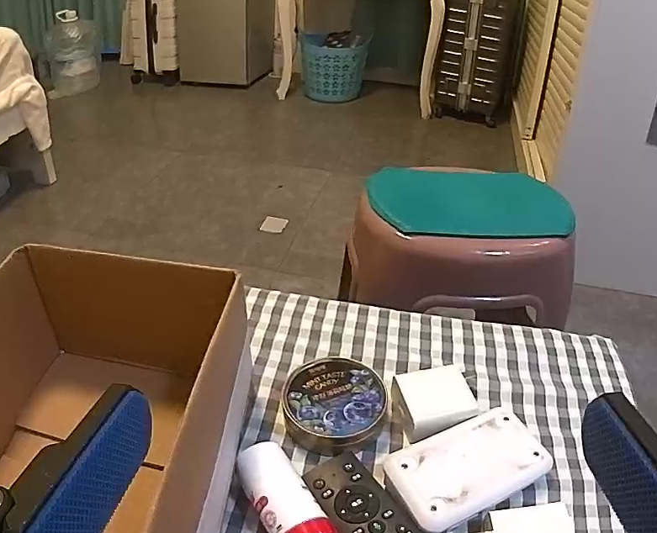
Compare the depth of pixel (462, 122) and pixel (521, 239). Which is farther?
pixel (462, 122)
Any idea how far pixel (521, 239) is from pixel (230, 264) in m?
0.90 meters
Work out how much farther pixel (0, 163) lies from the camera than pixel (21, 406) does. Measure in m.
1.34 meters
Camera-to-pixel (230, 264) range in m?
1.40 meters
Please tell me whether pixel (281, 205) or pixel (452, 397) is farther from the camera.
pixel (281, 205)
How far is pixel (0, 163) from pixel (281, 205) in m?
1.14 meters
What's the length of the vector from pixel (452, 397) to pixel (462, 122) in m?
2.19 meters
